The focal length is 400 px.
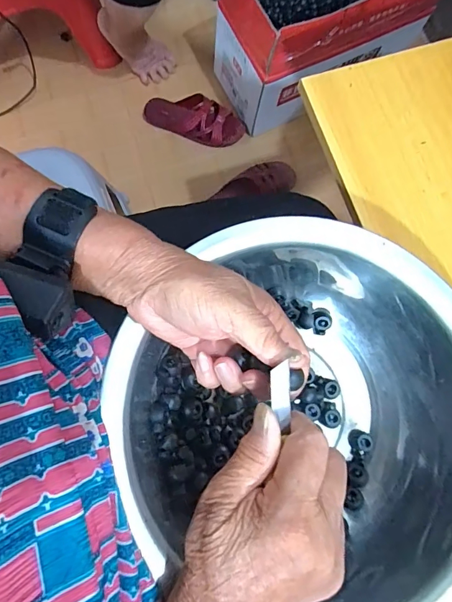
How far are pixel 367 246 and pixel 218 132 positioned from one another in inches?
26.32

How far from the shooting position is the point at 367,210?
384mm

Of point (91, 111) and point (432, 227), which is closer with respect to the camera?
point (432, 227)

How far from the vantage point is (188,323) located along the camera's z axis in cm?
25.0

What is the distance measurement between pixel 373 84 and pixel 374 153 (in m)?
0.076

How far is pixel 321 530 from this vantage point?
230 mm

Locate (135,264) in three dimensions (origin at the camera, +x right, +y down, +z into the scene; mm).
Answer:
(-58, -24, 251)

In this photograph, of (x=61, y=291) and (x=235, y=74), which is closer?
(x=61, y=291)

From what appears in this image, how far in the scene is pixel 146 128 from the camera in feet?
2.941

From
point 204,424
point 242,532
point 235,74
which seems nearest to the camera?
point 242,532

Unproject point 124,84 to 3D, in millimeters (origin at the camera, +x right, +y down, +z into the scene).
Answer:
(-245, -527, 905)

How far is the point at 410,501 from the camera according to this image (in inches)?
13.68

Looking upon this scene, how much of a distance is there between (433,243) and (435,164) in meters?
0.080

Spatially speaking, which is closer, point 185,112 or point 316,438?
point 316,438

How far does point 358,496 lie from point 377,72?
15.81 inches

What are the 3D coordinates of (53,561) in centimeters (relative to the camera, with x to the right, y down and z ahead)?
(-7.4, 10.9, 18.2)

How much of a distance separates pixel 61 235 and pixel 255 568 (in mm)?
212

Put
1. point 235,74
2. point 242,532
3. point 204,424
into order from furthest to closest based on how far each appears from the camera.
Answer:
point 235,74 → point 204,424 → point 242,532

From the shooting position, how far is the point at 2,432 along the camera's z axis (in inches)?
7.00

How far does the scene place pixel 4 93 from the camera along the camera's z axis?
2.869 ft

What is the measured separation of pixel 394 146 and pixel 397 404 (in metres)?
0.243

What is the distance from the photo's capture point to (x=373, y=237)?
12.97 inches

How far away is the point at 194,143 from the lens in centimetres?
89.7
